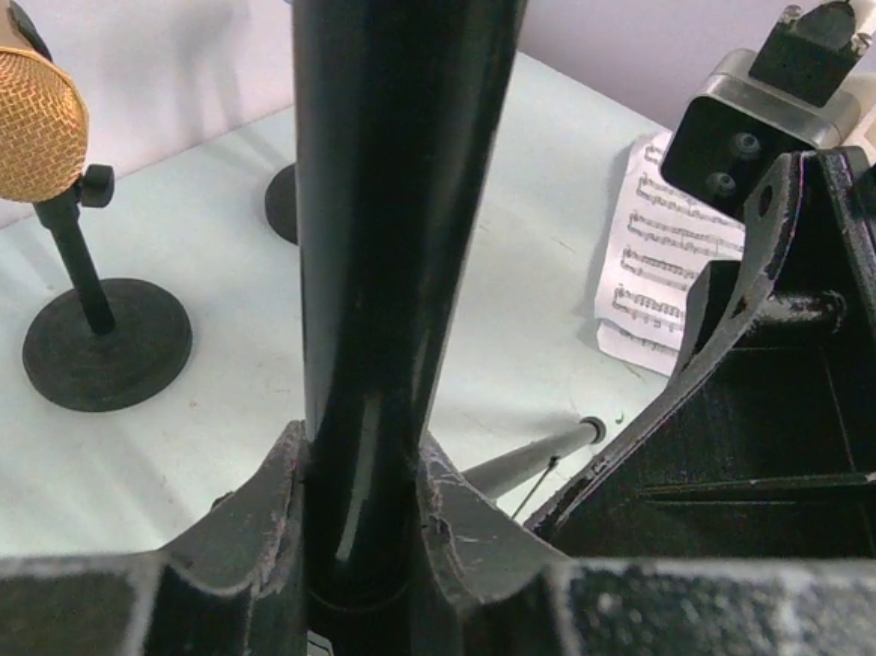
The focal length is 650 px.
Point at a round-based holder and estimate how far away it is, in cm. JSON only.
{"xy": [97, 372], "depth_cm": 43.0}
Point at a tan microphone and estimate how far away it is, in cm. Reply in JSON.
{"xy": [5, 101], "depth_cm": 20.6}
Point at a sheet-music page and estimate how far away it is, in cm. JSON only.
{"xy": [669, 233], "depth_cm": 58.1}
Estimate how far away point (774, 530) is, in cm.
12.9
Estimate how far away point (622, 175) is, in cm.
63.5
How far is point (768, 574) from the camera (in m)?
0.03
